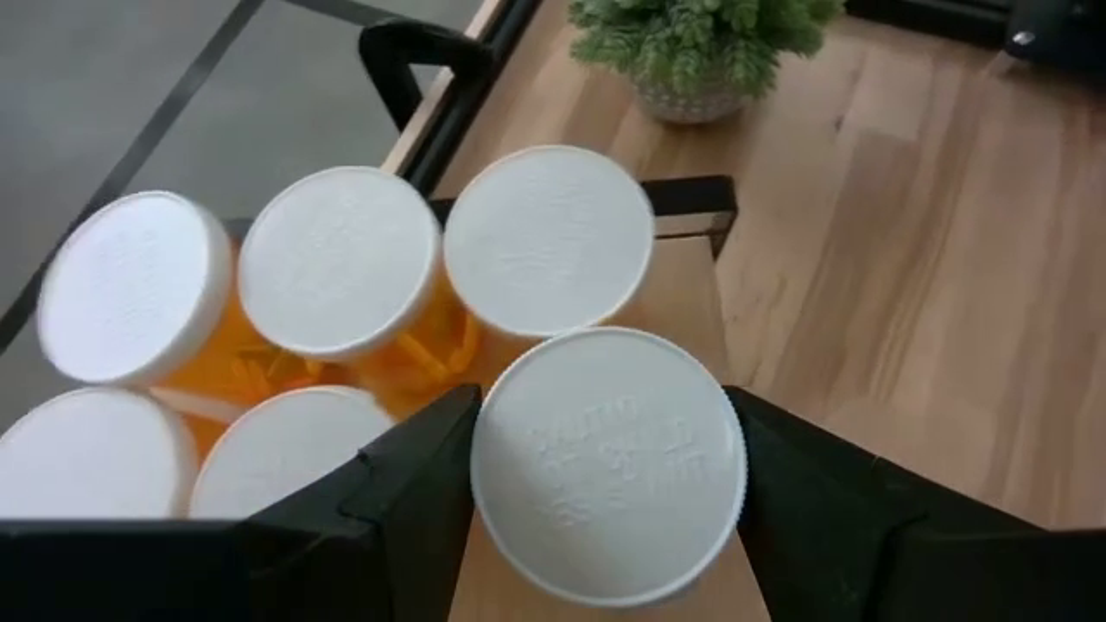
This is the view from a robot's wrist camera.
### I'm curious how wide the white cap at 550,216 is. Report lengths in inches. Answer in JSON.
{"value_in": 1.6}

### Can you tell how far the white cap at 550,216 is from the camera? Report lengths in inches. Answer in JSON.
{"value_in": 4.1}

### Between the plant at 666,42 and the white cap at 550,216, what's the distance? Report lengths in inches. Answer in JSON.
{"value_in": 7.6}

